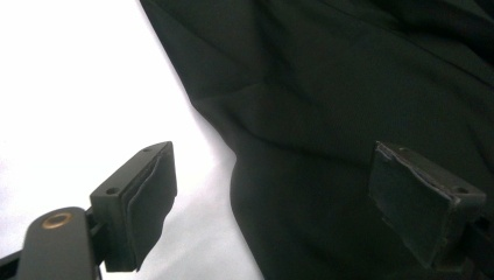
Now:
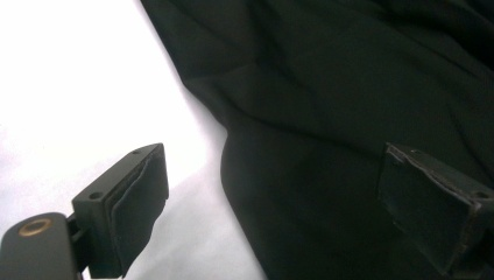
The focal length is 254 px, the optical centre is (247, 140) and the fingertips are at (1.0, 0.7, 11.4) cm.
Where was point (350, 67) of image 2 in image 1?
[359, 80]
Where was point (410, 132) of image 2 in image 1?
[425, 148]
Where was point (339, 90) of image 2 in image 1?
[349, 105]
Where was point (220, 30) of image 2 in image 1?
[227, 49]
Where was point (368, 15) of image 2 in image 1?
[379, 26]
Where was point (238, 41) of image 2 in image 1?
[245, 59]
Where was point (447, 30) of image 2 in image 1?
[463, 40]
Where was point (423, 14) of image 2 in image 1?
[435, 23]
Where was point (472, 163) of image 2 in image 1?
[491, 179]
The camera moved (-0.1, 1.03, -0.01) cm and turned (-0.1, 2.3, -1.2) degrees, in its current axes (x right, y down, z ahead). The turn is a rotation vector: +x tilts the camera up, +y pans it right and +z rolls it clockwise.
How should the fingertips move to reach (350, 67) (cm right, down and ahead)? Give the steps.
Same point in image 1: (359, 80)
Lens distortion: small
Corrected for the turn = (359, 80) rotated by (0.1, -2.3, 1.2) degrees = (348, 83)
Disparity in y = 83 - 67 = 16 px
Pixels from centre = 83 - 140 = -57 px
Depth = (focal length * move down - pixels from centre * move ahead) / disparity = (254 * 1.03 - (-57) * (-0.01)) / 16 = (261.62 - 0.57) / 16 = 261.05 / 16 = 16.3 cm
Right of the camera = (x - centre x) * depth / focal length = (350 - 247) * 16.3 / 254 = 6.6 cm
Down from the camera = (y - centre y) * depth / focal length = (67 - 140) * 16.3 / 254 = -4.7 cm
From the fingertips = (right, down, depth) - fingertips = (6.6, -4.7, 16.3) - (1.0, 0.7, 11.4) = (5.6, -5.4, 4.9) cm
Between the fingers? no
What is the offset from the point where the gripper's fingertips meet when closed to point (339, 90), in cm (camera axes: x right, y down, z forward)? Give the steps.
Same point in image 1: (349, 105)
Lens distortion: small
Corrected for the turn = (349, 105) rotated by (0.1, -2.3, 1.2) degrees = (338, 107)
Disparity in y = 107 - 90 = 17 px
Pixels from centre = 107 - 140 = -33 px
Depth = (focal length * move down - pixels from centre * move ahead) / disparity = (254 * 1.03 - (-33) * (-0.01)) / 17 = (261.62 - 0.33) / 17 = 261.29 / 17 = 15.4 cm
Right of the camera = (x - centre x) * depth / focal length = (339 - 247) * 15.4 / 254 = 5.6 cm
Down from the camera = (y - centre y) * depth / focal length = (90 - 140) * 15.4 / 254 = -3.0 cm
From the fingertips = (right, down, depth) - fingertips = (5.6, -3.0, 15.4) - (1.0, 0.7, 11.4) = (4.6, -3.7, 4.0) cm
Between the fingers? no
